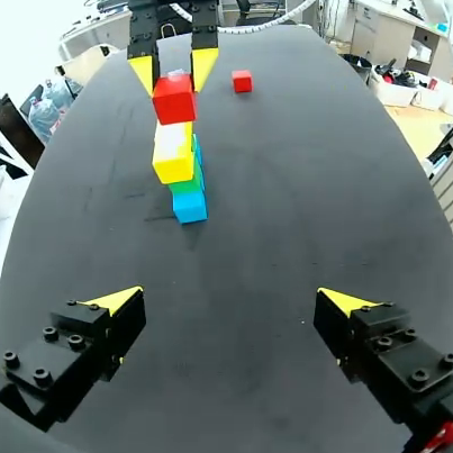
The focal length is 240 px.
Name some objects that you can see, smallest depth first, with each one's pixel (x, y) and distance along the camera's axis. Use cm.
yellow block: [114, 302]; 8.1 cm
yellow block: [346, 304]; 8.2 cm
yellow block: [142, 65]; 15.7 cm
yellow block: [202, 61]; 16.0 cm
yellow block: [173, 157]; 19.4 cm
green block: [195, 184]; 23.3 cm
blue block: [188, 207]; 24.1 cm
white box: [389, 94]; 141.4 cm

